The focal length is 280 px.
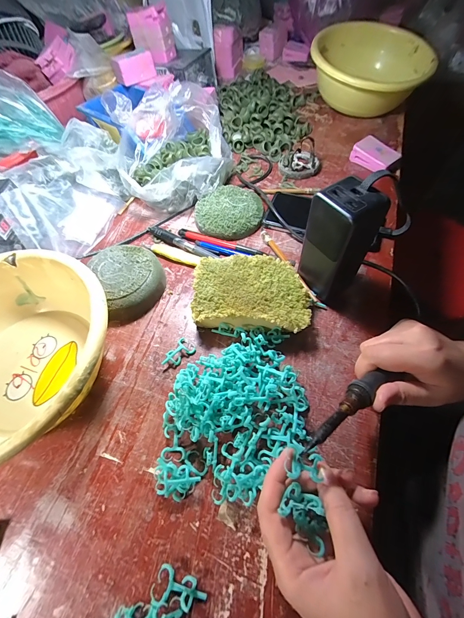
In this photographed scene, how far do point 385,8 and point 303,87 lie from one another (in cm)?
28.8

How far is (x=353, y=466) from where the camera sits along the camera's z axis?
25.3 centimetres

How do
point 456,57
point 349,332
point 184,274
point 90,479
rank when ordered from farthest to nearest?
point 456,57 > point 184,274 > point 349,332 > point 90,479

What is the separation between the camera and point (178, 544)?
234 mm

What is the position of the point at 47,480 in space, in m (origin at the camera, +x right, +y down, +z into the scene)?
(-0.178, 0.165, 0.265)

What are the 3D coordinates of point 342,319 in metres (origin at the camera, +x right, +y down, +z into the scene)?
(0.133, 0.013, 0.332)

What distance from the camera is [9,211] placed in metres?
0.363

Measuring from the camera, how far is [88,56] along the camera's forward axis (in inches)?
21.24

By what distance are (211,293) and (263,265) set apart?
0.241ft

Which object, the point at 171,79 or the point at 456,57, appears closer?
the point at 171,79

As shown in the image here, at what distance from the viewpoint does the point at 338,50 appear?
2.047 feet

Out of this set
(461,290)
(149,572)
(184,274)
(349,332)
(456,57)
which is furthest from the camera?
(456,57)

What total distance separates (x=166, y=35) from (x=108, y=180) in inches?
14.01

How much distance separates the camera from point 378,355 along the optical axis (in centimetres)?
24.9

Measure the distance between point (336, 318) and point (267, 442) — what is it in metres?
0.165

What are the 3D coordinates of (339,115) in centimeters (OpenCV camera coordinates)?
(22.5, -40.6, 57.6)

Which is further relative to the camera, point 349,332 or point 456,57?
point 456,57

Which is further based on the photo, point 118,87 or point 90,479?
point 118,87

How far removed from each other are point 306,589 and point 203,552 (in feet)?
0.308

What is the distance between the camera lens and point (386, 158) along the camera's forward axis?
0.459 metres

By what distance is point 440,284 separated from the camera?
2.117 feet

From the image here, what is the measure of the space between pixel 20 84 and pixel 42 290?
0.388 m

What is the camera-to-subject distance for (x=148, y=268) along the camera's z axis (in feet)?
1.159
